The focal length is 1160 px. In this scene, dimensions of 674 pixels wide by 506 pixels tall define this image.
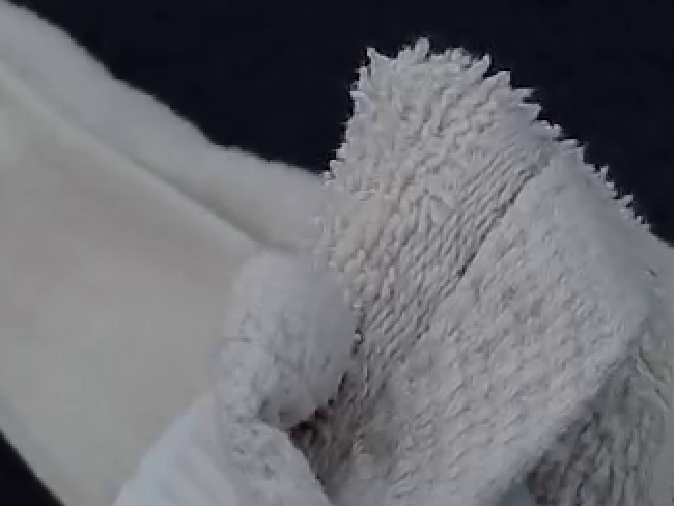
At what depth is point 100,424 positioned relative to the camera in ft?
0.75

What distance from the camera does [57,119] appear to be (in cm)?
25.1

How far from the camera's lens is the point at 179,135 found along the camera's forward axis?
0.25 meters

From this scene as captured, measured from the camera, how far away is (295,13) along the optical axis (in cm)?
30.3

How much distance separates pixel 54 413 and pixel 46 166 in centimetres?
5.5

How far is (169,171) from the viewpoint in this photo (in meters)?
0.24

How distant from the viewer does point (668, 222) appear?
0.765 feet

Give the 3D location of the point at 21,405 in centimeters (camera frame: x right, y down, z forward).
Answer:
(-6.9, 3.4, 24.1)

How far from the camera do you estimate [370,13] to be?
0.29 metres

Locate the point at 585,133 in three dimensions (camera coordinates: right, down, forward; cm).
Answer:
(5.6, -2.6, 25.1)

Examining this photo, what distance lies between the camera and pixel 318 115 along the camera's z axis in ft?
0.93

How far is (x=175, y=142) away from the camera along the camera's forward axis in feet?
0.81

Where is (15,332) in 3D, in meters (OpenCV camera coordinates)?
(-0.071, 0.018, 0.246)
